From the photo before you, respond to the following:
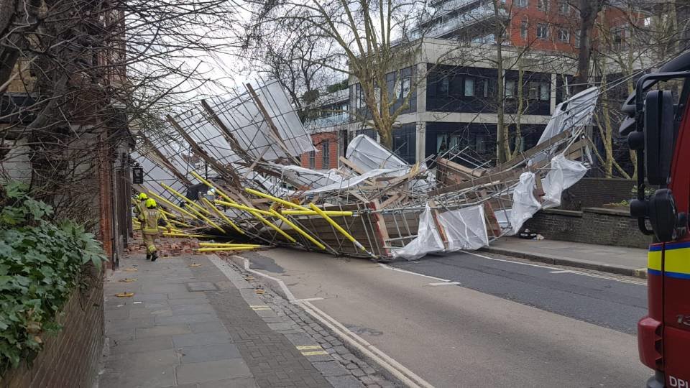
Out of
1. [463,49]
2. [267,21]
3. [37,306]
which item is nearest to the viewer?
[37,306]

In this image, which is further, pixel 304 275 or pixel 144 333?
pixel 304 275

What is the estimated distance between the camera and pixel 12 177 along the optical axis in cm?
590

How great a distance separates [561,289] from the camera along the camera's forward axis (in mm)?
10242

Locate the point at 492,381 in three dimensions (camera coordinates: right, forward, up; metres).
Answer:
(1.54, 5.56, -1.96)

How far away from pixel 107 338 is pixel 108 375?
51.9 inches

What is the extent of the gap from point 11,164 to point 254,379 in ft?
15.2

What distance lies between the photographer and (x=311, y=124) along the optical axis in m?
40.0

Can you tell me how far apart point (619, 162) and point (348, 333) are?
31.1 m

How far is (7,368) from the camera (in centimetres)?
243

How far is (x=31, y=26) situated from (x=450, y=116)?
37.3 m

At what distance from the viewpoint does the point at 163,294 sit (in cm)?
949

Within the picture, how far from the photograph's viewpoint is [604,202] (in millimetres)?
20719

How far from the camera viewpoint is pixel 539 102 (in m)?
37.1

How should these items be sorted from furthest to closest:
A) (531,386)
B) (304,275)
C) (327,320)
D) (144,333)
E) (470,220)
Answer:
(470,220) > (304,275) > (327,320) > (144,333) > (531,386)

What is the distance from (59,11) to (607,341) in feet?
22.9

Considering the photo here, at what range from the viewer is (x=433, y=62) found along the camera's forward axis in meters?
36.2

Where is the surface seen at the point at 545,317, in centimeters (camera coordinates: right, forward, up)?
(308, 816, -189)

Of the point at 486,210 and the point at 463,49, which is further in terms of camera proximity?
the point at 463,49

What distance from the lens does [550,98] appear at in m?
40.1

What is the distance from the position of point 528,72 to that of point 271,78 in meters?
18.9

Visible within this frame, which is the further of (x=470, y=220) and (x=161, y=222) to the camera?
(x=161, y=222)

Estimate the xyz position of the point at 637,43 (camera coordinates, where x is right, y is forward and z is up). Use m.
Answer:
(11.73, 21.36, 6.05)
